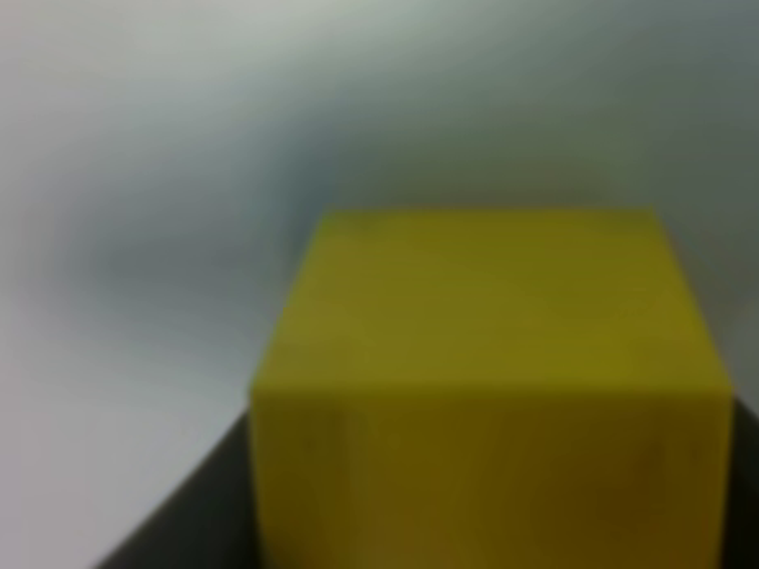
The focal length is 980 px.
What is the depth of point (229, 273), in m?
0.126
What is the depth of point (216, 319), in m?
0.128
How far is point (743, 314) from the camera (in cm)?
12.3
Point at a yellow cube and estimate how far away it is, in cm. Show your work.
Location: (493, 389)
Edges: (252, 389), (730, 389)
Apparent size = 730 − 252 = 478 px
Actual size ≈ 4.3 cm
Depth = focal length × actual size ÷ apparent size = 980 × 4.3 ÷ 478 = 8.8 cm
